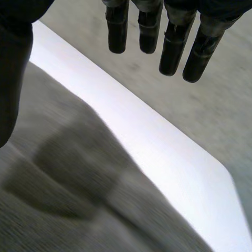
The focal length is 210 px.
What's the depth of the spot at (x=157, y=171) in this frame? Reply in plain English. The depth is 40.6 centimetres.
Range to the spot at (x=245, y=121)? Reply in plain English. It's about 64.1 centimetres away.
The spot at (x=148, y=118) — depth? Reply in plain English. Maybe 59.6 centimetres.
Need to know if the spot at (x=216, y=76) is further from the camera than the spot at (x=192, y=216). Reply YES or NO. YES
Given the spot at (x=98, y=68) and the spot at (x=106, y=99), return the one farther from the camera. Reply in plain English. It's the spot at (x=98, y=68).
